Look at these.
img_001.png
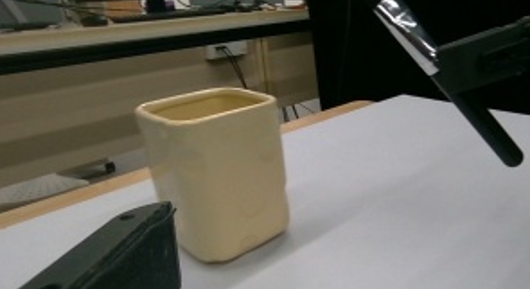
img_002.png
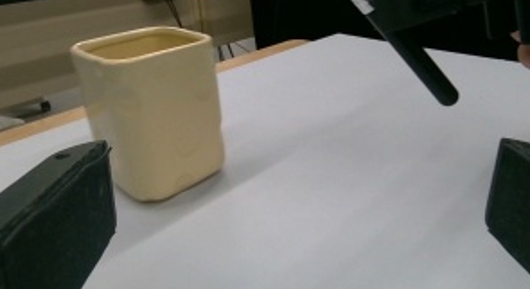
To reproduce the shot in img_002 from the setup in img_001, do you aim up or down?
down
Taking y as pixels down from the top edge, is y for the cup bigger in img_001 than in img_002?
yes
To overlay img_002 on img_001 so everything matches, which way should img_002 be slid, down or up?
down
